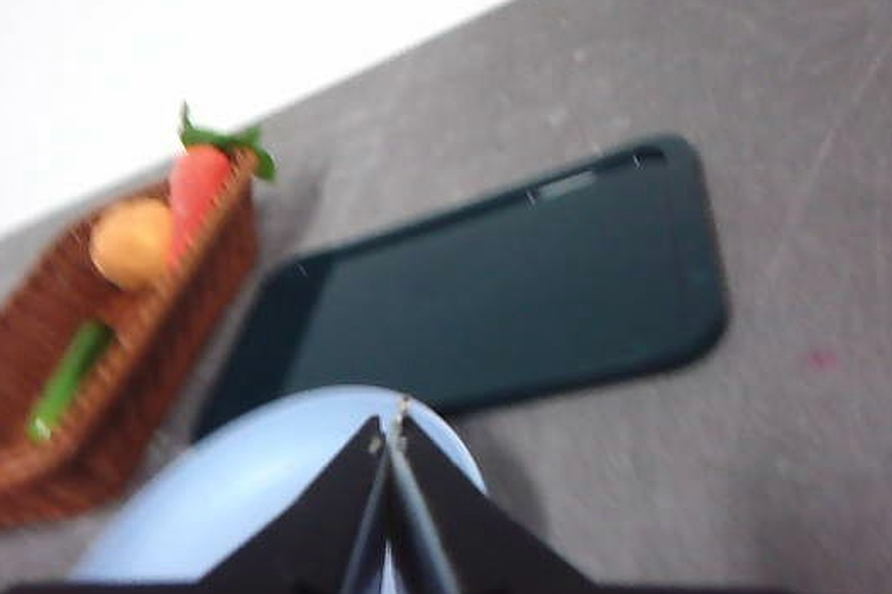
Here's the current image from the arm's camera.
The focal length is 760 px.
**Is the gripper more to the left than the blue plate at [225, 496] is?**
No.

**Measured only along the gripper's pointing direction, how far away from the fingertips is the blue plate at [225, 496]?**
Around 17.5 cm forward.

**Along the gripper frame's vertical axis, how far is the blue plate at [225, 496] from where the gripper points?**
The gripper should go 14.2 cm down.

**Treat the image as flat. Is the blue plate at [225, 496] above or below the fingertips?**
The blue plate at [225, 496] appears below the fingertips in the image.

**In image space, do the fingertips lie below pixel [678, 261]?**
Yes.

